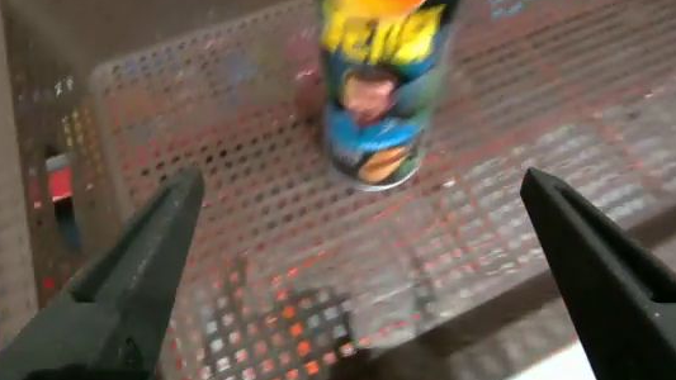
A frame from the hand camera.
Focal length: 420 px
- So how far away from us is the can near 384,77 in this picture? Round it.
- 20 centimetres
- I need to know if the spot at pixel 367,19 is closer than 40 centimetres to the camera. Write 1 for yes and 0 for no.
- 1
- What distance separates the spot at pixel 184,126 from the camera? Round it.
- 32 centimetres
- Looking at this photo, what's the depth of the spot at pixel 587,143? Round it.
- 32 centimetres
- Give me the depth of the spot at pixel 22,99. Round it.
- 24 centimetres
